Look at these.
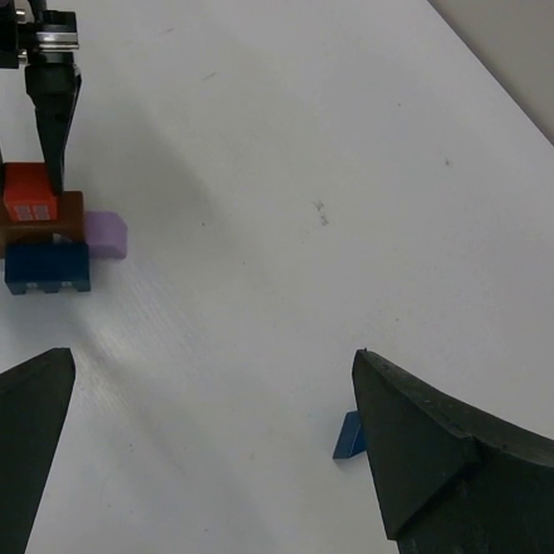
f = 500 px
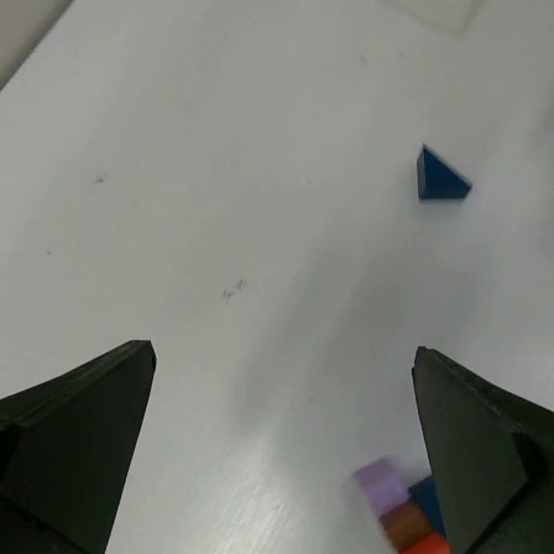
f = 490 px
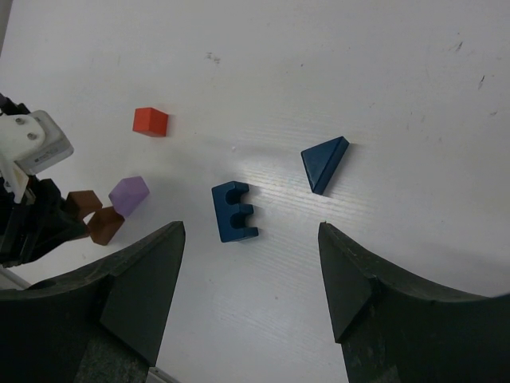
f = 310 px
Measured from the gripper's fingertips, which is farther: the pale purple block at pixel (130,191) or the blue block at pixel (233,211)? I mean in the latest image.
pale purple block
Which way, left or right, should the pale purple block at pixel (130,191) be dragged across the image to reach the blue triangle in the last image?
right
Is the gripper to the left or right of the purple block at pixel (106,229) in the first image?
right
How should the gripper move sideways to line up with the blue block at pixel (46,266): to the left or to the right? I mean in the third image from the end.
left
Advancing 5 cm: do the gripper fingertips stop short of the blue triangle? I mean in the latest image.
Yep
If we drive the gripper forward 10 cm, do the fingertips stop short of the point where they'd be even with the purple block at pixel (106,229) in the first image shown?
Yep
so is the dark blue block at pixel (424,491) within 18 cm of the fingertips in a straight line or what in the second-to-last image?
Nope
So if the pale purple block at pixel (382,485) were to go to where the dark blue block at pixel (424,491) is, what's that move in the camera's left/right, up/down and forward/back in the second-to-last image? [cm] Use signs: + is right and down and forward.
+3, +0, -1
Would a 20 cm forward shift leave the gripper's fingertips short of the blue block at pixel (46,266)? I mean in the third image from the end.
Nope
